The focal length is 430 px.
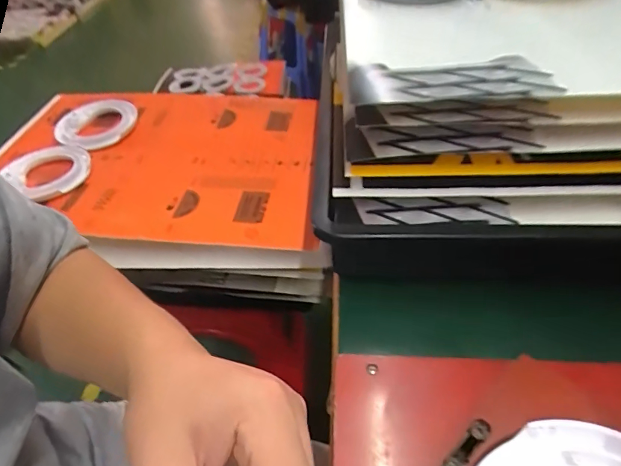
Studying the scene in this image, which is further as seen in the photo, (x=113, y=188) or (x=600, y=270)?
(x=113, y=188)

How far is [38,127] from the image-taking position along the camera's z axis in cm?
76.6

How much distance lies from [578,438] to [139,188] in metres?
0.56

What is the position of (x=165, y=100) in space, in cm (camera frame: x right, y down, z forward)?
(-26.5, -24.1, 78.2)

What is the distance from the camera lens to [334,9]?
0.63m

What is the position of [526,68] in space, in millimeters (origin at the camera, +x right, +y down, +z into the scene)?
(168, -128, 333)

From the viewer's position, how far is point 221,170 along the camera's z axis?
635mm

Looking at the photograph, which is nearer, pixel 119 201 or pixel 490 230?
pixel 490 230

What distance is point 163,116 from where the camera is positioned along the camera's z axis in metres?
0.73

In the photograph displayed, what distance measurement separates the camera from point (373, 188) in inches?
14.45

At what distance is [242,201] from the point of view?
0.59 m

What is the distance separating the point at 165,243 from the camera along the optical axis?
539 mm

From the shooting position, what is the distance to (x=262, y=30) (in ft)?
6.65

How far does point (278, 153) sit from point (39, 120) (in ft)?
1.49

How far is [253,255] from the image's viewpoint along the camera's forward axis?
53.1 centimetres

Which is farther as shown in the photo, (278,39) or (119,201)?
(278,39)

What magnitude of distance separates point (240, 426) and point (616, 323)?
0.38 m

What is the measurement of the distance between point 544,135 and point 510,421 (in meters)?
0.22

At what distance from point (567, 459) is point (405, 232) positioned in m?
0.18

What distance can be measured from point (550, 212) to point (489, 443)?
218 millimetres

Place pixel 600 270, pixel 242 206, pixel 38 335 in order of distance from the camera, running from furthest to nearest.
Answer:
pixel 242 206
pixel 600 270
pixel 38 335

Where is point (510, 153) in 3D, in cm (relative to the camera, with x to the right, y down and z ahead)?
(15.7, -6.2, 33.5)

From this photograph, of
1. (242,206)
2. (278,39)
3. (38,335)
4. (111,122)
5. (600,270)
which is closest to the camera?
(38,335)
